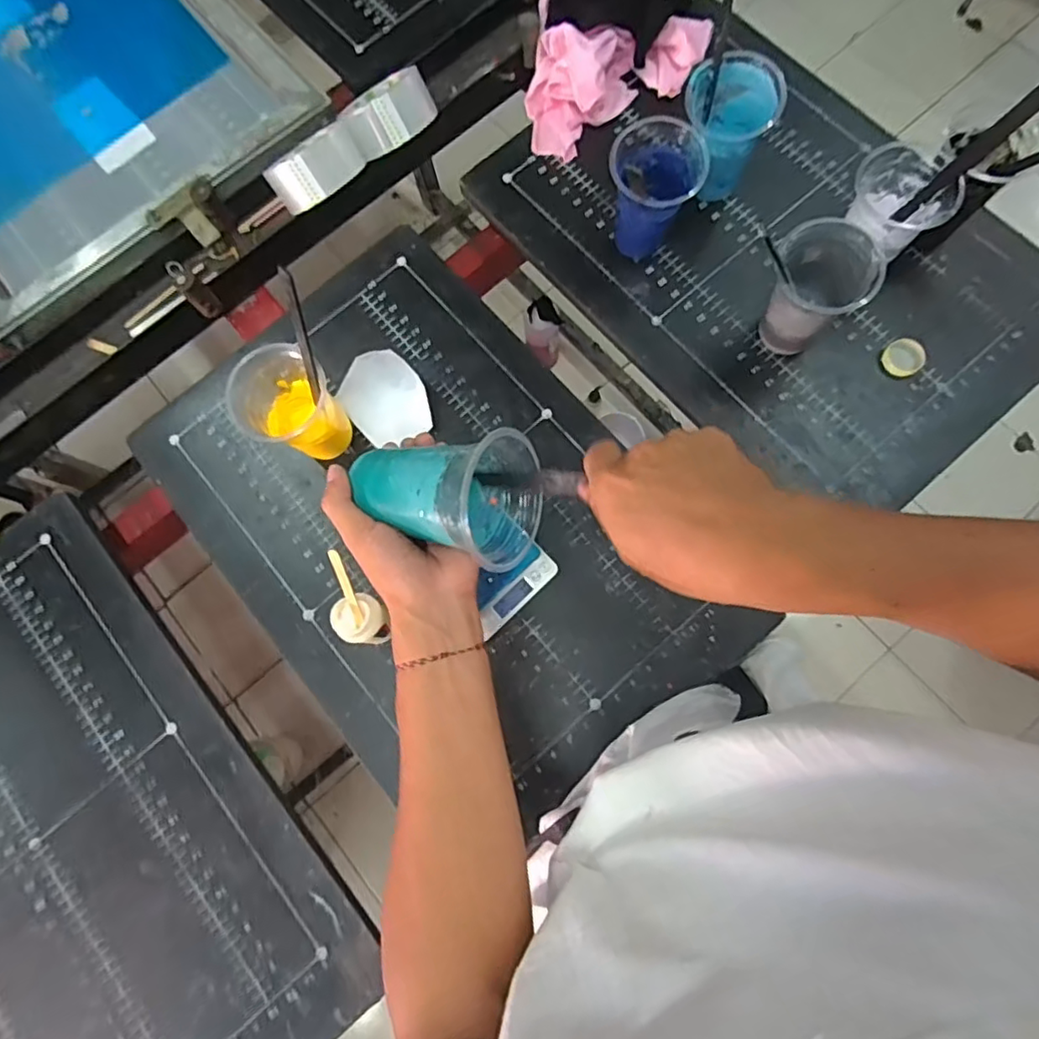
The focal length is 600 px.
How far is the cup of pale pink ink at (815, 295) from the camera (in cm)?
56.9
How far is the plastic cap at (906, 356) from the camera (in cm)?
61.6
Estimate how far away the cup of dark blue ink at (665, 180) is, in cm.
60.3
